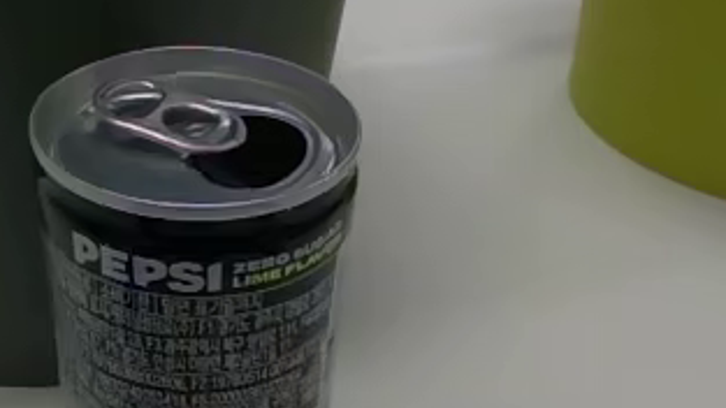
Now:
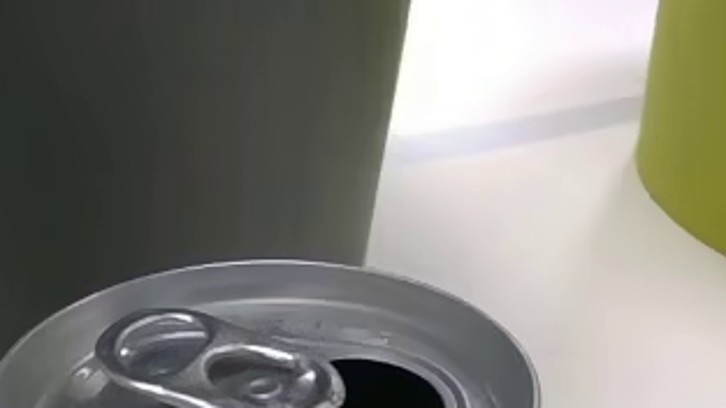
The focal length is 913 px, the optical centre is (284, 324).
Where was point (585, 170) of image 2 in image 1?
[525, 90]
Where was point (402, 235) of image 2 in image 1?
hidden
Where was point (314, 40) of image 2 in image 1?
out of view
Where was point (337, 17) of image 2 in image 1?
out of view
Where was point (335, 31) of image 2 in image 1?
out of view
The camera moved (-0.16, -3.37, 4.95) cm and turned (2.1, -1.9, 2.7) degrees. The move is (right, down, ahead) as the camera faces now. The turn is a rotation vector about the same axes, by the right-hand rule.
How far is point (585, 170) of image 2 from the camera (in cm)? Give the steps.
In image 1: (525, 90)
Lens distortion: small
Without the rotation = (525, 90) rotated by (-2.1, 1.9, -2.7) degrees = (545, 112)
Disparity in y = 112 - 170 = -58 px
Pixels from centre = 112 - 324 = -212 px
Depth = (focal length * move down - pixels from centre * move ahead) / disparity = (913 * (-3.37) - (-212) * 4.95) / (-58) = (-3076.81 - (-1049.4)) / (-58) = -2027.41 / (-58) = 35.0 cm
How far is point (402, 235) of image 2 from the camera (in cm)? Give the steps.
In image 1: hidden, so can't triangulate
Depth ~ 31.2 cm
